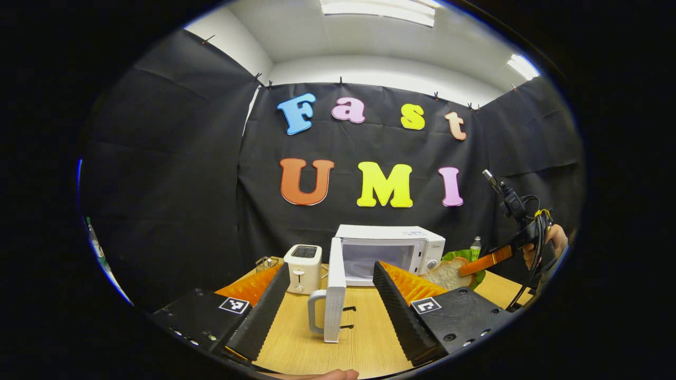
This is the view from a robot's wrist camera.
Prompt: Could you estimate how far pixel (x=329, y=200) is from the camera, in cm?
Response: I'd say 92.2 cm.

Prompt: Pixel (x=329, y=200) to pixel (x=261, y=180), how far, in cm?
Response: Somewhere around 40.0 cm.

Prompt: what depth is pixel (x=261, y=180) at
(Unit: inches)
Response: 34.5 in or so.

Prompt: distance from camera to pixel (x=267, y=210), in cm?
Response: Around 86.7 cm.

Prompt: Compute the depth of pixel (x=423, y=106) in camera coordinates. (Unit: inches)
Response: Pixel (x=423, y=106) sits about 38.6 in away.

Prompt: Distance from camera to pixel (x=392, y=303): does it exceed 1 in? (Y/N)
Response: Y

